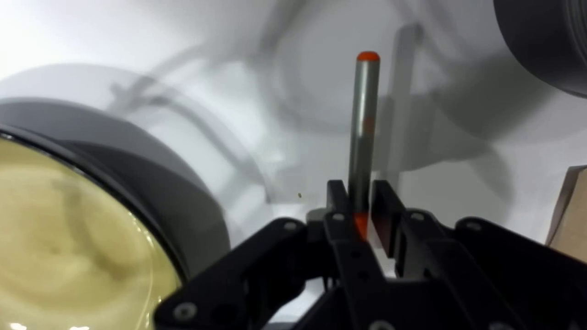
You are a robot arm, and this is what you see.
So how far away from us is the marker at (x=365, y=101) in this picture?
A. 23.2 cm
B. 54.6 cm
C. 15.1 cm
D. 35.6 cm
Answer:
C
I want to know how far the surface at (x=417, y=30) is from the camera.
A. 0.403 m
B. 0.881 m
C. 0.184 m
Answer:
C
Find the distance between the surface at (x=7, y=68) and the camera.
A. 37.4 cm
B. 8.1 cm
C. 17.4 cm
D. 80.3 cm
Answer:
C
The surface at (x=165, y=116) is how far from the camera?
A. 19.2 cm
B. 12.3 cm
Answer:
A
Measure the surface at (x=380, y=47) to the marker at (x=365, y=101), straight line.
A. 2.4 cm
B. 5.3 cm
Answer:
B
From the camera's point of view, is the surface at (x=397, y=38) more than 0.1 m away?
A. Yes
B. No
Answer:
A
